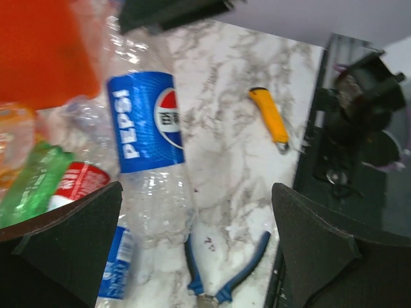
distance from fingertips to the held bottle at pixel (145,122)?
roughly 7.9 centimetres
